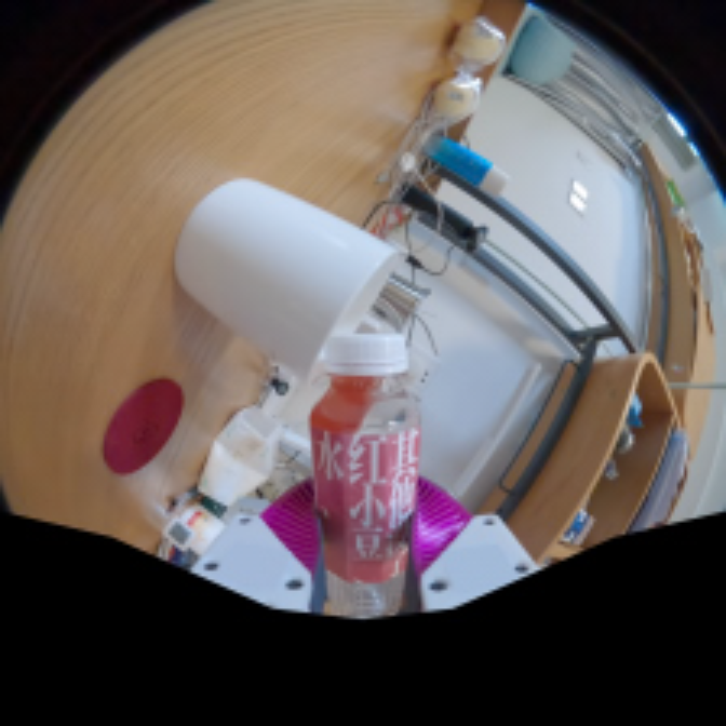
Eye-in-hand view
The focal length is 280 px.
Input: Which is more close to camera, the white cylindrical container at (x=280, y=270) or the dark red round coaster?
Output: white cylindrical container
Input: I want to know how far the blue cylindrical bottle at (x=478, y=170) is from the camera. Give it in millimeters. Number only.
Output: 282
